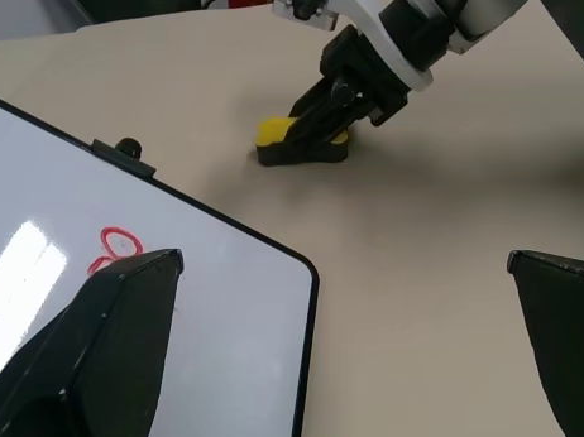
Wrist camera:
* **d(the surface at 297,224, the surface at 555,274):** 26.6 cm
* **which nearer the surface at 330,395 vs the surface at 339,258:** the surface at 330,395
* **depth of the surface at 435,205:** 34.1 cm
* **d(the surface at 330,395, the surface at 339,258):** 9.6 cm
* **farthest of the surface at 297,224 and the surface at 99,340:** the surface at 297,224
